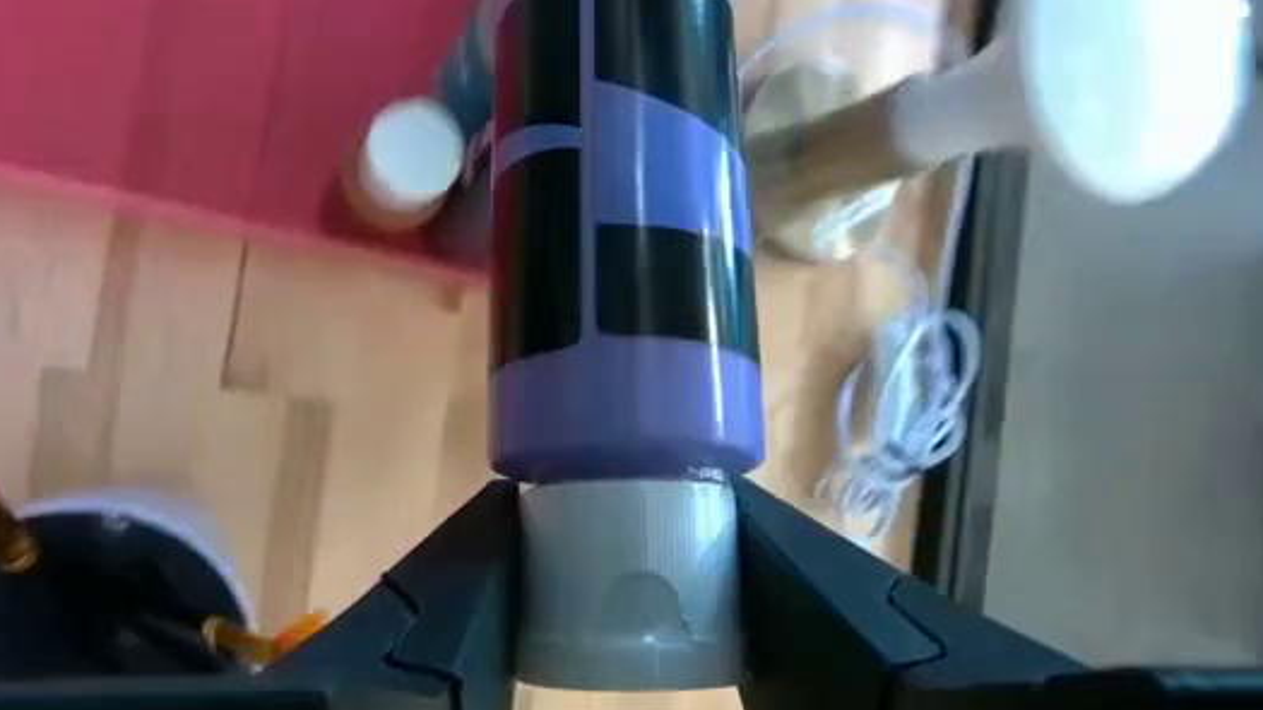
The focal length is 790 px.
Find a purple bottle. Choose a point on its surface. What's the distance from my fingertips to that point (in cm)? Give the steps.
Where the fingertips would meet: pixel (634, 520), depth ≈ 10.9 cm
Purple bottle: pixel (624, 280), depth ≈ 8.4 cm
Forward = object depth − fingertip depth = 8.4 − 10.9 = -2.5 cm
Right of the fingertips ≈ -0.3 cm
Down from the fingertips ≈ -3.0 cm
Total distance = √(forward² + right² + down²) = √((-2.5)² + (-0.3)² + (-3.0)²) = 3.9 cm
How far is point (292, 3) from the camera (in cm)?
30.0
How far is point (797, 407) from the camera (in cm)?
39.7
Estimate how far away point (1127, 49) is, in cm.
23.7
